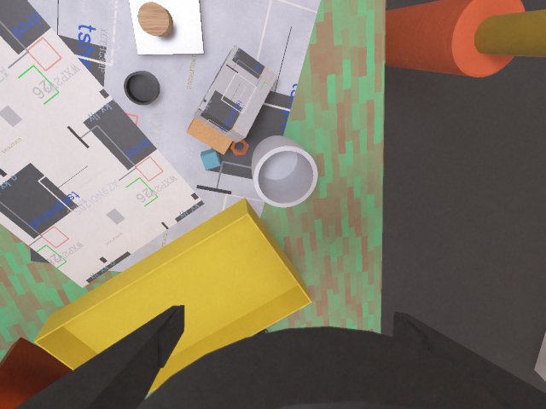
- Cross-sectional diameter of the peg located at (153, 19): 2.7 cm
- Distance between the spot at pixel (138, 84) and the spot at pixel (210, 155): 10.6 cm
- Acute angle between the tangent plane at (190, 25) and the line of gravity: 90 degrees
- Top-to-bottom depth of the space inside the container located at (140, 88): 1.4 cm
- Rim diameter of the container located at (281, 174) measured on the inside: 6.1 cm
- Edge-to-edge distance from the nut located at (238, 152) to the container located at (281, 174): 0.9 cm
